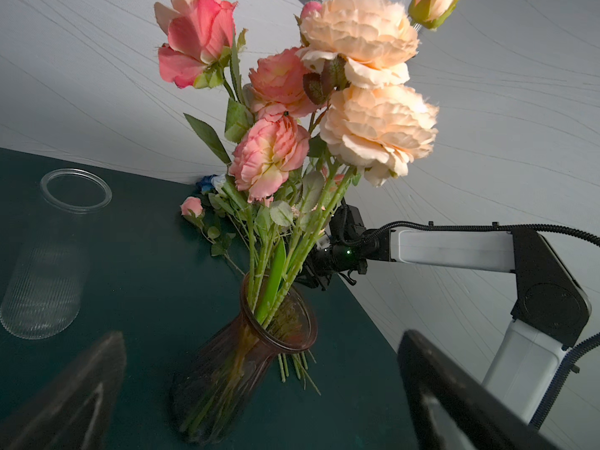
From the camera's view, is the claim 'the rose at [378, 130] is not left of the brown vase' mistaken? Return JSON.
Answer: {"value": "no"}
If a detector's box for the rose at [378, 130] landed squarely on the brown vase, is the box displaced to the left or right of where it belongs? Return JSON.
Answer: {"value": "left"}
Would it be a mistake to say the brown vase is farther from the camera than the rose at [378, 130]? Return JSON.
Answer: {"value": "no"}
In a camera coordinate system whose z axis points into the scene, would the rose at [378, 130] sit at a lower z than the brown vase? Return JSON.
Answer: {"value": "yes"}
